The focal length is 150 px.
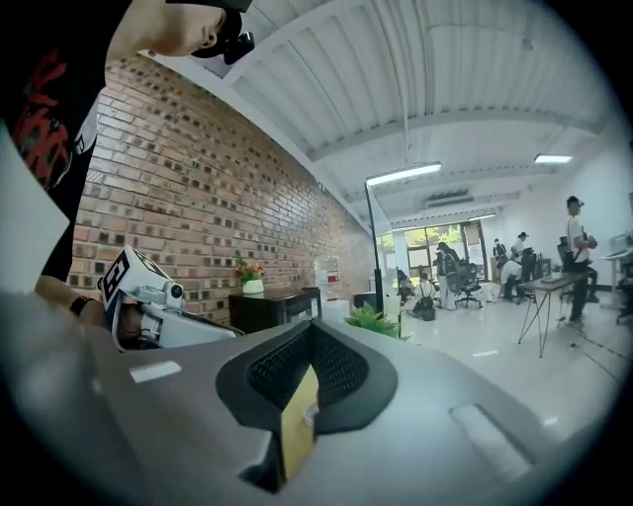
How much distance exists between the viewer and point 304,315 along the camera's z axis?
80.8cm

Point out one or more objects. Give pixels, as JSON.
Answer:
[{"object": "plant", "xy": [373, 318]}]
